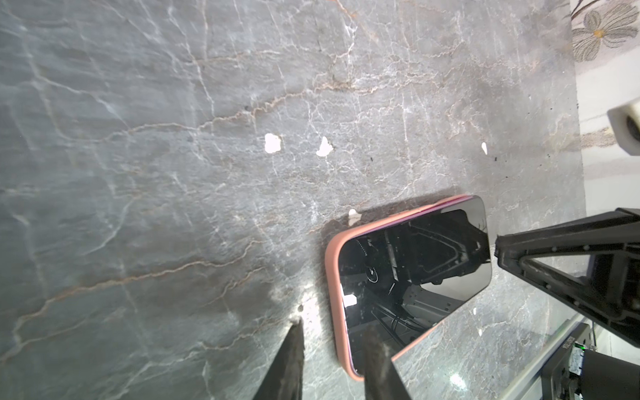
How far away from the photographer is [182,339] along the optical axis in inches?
3.67

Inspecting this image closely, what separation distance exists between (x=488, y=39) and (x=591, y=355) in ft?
1.318

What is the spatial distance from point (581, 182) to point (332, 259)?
1.964 ft

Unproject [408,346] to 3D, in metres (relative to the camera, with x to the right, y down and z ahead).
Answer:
(0.055, 0.085, 0.142)

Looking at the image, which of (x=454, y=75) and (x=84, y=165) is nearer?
(x=84, y=165)

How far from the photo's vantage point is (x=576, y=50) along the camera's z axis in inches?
20.12

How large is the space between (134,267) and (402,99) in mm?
173

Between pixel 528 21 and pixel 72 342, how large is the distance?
52.4cm

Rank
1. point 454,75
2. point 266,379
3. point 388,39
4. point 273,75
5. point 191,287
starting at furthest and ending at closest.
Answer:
point 454,75 > point 388,39 > point 273,75 > point 191,287 > point 266,379

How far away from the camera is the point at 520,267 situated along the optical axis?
0.164 m

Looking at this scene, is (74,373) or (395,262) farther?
(395,262)

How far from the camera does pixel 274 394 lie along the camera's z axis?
62 millimetres

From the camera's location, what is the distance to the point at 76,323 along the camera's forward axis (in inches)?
3.13

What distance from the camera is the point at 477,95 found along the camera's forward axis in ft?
0.742

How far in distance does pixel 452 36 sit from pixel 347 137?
0.526 ft

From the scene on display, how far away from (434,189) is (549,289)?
10.0 cm

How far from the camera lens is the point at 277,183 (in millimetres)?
116

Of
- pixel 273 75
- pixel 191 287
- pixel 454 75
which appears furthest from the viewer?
pixel 454 75

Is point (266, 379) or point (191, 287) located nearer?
point (266, 379)

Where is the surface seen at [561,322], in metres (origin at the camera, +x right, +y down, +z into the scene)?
(0.358, 0.169, 0.325)

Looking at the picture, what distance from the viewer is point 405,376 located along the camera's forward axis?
15.3 centimetres

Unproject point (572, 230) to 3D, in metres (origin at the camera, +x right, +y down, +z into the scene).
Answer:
(0.180, 0.020, 0.156)

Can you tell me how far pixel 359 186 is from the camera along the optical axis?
0.142m
